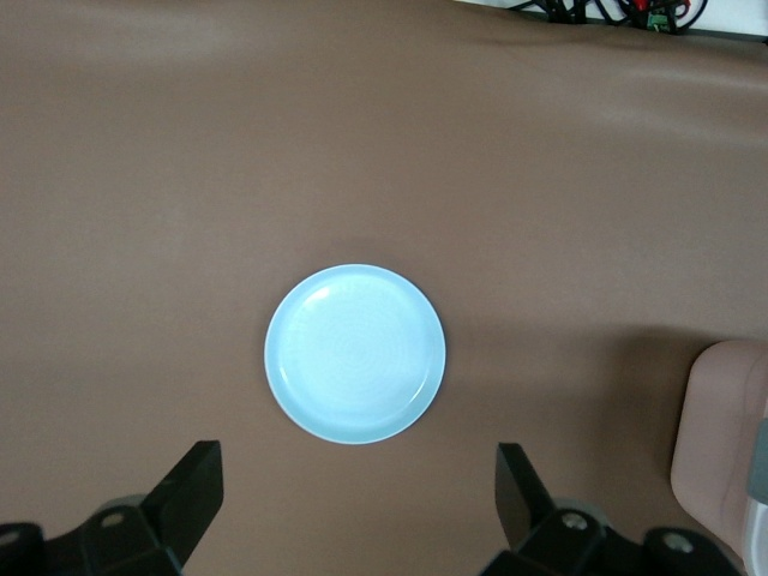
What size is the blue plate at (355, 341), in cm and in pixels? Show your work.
Real size ≈ 18.6 cm
Edges: (355, 264), (355, 443)
Size in the image = 443 - 264 = 179 px
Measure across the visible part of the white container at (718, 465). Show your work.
Real size ≈ 18.7 cm
Edges: (720, 343), (720, 538)
Size in the image = 538 - 343 = 195 px
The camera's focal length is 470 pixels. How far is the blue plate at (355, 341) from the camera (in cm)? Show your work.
Depth = focal length · real size / size in the image = 470 · 18.6 / 179 = 48.8 cm
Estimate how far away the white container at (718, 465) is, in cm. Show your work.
Depth = focal length · real size / size in the image = 470 · 18.7 / 195 = 45.1 cm
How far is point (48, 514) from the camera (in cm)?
48.3
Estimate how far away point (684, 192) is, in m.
0.516
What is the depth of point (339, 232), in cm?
49.8
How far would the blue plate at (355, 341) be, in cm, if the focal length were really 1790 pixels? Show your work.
Depth = focal length · real size / size in the image = 1790 · 18.6 / 179 = 186.0 cm
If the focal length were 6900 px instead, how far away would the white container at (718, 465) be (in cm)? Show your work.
Depth = focal length · real size / size in the image = 6900 · 18.7 / 195 = 661.7 cm
